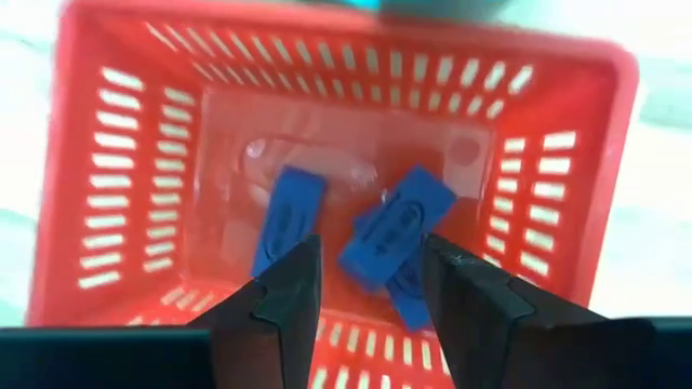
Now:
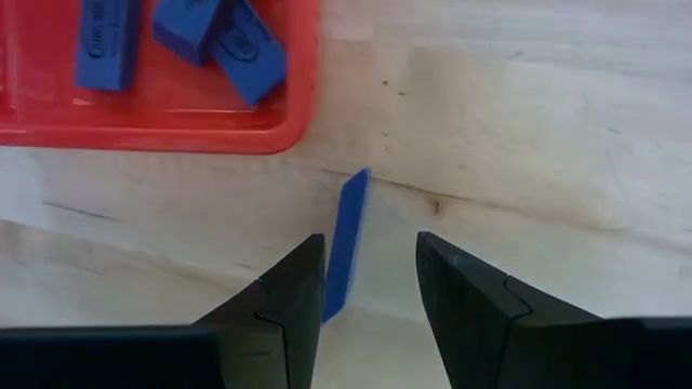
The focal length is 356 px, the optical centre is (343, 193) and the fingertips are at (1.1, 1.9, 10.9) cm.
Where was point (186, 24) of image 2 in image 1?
[373, 268]
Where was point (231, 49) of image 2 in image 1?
[402, 283]
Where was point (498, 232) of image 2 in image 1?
out of view
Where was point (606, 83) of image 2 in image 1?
out of view
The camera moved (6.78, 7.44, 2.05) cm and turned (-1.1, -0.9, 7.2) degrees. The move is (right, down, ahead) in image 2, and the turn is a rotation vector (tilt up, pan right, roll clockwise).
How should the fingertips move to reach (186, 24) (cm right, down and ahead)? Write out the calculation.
Match in image 1: (373, 268)
Lens distortion: small
With the camera's turn undone = (373, 268) rotated by (1.1, 0.9, -7.2) degrees = (387, 256)
Shift in y = 256 − 24 = 232 px
Pixels from centre = 256 − 193 = 63 px
Depth = (focal length × move down − pixels from centre × move ahead) / shift = (356 × 7.44 − 63 × 2.05) / 232 = (2648.64 − 129.15) / 232 = 2519.49 / 232 = 10.9 cm
Right of the camera = (x − centre x) × depth / focal length = (186 − 343) × 10.9 / 356 = -4.8 cm
Down from the camera = (y − centre y) × depth / focal length = (24 − 193) × 10.9 / 356 = -5.2 cm
Offset = (right, down, depth) − fingertips = (-4.8, -5.2, 10.9) − (1.1, 1.9, 10.9) = (-5.9, -7.1, 0.0) cm
Would the fingertips close on that exact spot? no
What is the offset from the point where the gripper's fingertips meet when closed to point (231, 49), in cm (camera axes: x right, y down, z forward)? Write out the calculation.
Match in image 1: (402, 283)
Lens distortion: small
With the camera's turn undone = (402, 283) rotated by (1.1, 0.9, -7.2) degrees = (418, 268)
Shift in y = 268 − 49 = 219 px
Pixels from centre = 268 − 193 = 75 px
Depth = (focal length × move down − pixels from centre × move ahead) / shift = (356 × 7.44 − 75 × 2.05) / 219 = (2648.64 − 153.75) / 219 = 2494.89 / 219 = 11.4 cm
Right of the camera = (x − centre x) × depth / focal length = (231 − 343) × 11.4 / 356 = -3.6 cm
Down from the camera = (y − centre y) × depth / focal length = (49 − 193) × 11.4 / 356 = -4.6 cm
Offset = (right, down, depth) − fingertips = (-3.6, -4.6, 11.4) − (1.1, 1.9, 10.9) = (-4.7, -6.5, 0.5) cm
Would the fingertips close on that exact spot? no
